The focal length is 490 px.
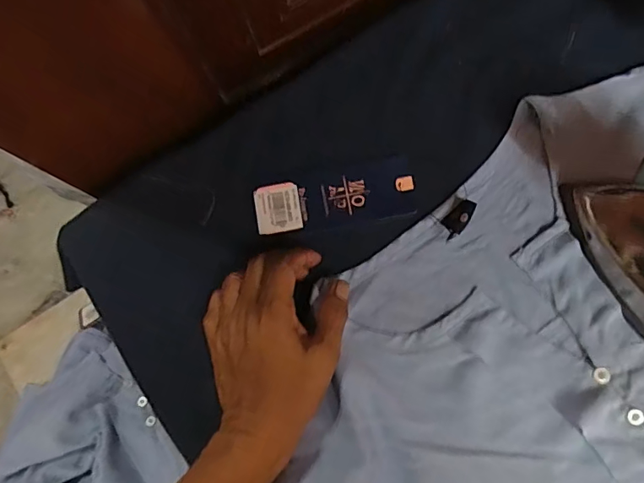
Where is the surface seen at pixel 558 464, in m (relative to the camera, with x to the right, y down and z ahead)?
(0.159, 0.149, 0.321)

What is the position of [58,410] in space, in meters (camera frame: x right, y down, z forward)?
(-0.302, 0.195, 0.595)

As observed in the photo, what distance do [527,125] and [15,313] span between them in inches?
55.38

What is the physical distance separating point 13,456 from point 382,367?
1.635ft

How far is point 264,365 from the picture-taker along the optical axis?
1.010ft

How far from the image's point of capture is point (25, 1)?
357 mm

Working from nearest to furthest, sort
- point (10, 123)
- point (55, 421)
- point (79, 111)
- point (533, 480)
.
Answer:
point (533, 480)
point (10, 123)
point (79, 111)
point (55, 421)

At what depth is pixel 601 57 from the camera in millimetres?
368

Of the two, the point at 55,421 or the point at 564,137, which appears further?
the point at 55,421

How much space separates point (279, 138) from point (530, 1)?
0.226m

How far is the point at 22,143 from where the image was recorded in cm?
36.6

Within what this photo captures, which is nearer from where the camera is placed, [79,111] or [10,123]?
[10,123]

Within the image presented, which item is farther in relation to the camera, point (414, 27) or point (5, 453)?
point (5, 453)

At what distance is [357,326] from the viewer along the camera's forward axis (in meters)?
0.349

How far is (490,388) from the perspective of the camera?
13.13 inches

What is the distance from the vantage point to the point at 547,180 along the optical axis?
1.166 feet

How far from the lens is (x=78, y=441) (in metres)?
0.580

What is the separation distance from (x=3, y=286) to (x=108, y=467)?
3.158 ft

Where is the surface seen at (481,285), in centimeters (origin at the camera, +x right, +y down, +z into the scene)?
(11.4, 3.2, 34.6)

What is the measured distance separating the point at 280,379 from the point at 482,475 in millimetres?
152

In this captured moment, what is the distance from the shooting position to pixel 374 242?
35.7 cm

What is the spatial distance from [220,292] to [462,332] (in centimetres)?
17.1

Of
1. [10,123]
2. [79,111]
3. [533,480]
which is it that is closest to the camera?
[533,480]
